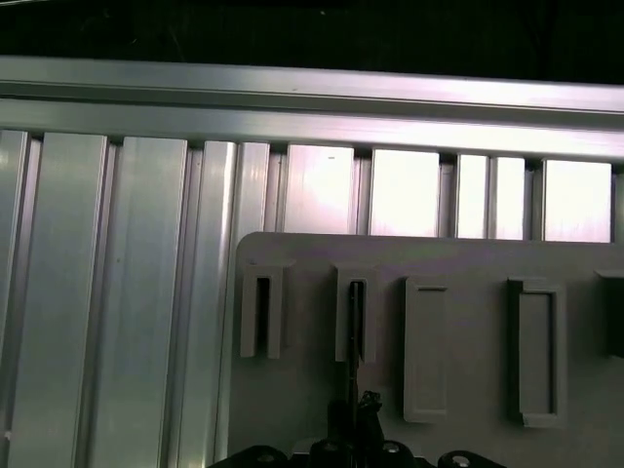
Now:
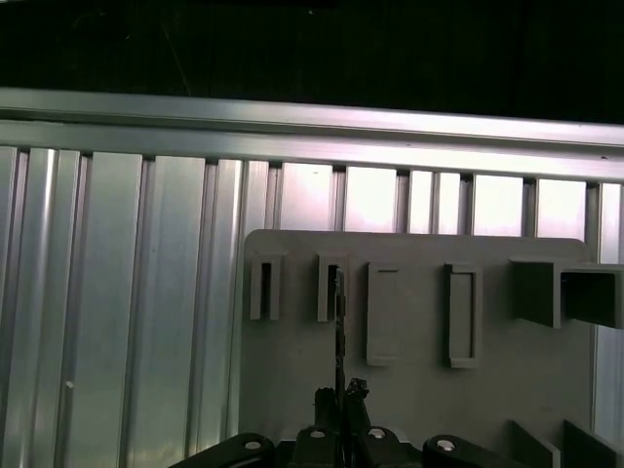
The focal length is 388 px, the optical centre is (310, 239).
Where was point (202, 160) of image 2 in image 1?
[183, 142]
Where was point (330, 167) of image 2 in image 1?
[350, 150]
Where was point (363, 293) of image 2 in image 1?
[396, 320]
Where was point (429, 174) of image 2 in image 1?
[483, 159]
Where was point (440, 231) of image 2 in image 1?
[498, 235]
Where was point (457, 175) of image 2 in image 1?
[521, 160]
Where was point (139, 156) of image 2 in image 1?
[104, 138]
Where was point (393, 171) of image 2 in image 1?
[435, 155]
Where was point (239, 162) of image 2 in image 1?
[231, 144]
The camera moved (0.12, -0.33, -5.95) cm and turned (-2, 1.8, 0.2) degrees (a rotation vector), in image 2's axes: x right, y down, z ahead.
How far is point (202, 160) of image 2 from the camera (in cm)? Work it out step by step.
In image 1: (183, 142)
Lens distortion: small
With the camera's turn undone = (183, 142) rotated by (2, -1.8, -0.2) degrees = (168, 127)
Shift in x = 168 - 202 = -34 px
Pixels from centre = 168 - 310 = -142 px
Depth = (focal length * move right - pixels from centre * move ahead) / shift = (388 * 0.12 - (-142) * (-5.95)) / (-34) = (46.56 - 844.9) / (-34) = -798.34 / (-34) = 23.5 cm
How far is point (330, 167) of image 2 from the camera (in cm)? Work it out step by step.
In image 1: (350, 150)
Lens distortion: small
With the camera's turn undone = (350, 150) rotated by (2, -1.8, -0.2) degrees = (338, 136)
Shift in y = 136 - 167 = -31 px
Pixels from centre = 136 - 239 = -103 px
Depth = (focal length * move down - pixels from centre * move ahead) / shift = (388 * (-0.33) - (-103) * (-5.95)) / (-31) = (-128.04 - 612.85) / (-31) = -740.89 / (-31) = 23.9 cm
